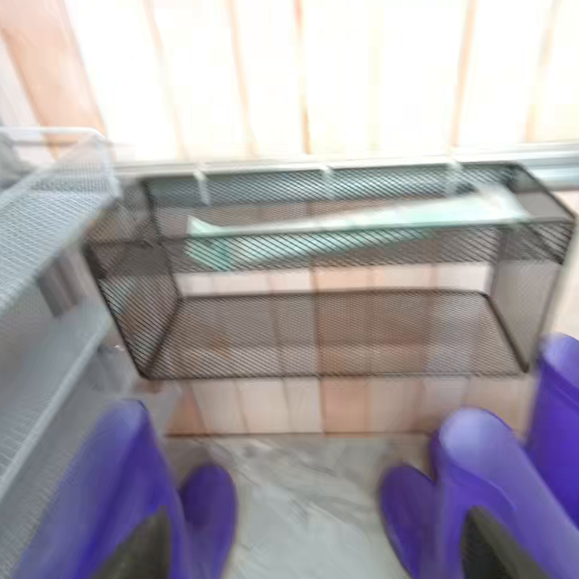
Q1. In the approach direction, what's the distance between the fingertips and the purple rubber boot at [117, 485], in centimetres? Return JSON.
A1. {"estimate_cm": 12.1}

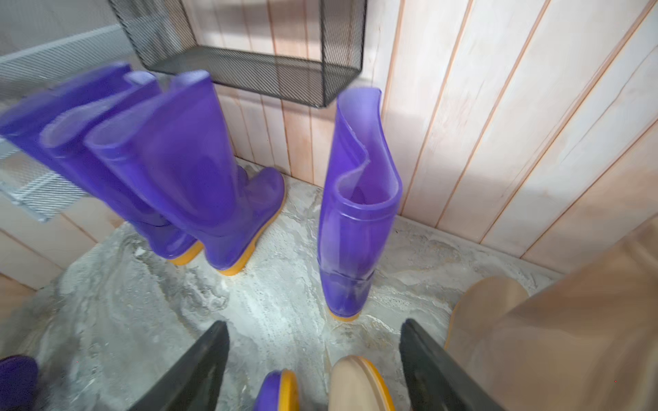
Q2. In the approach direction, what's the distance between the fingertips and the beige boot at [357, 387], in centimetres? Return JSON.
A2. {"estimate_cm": 6.9}

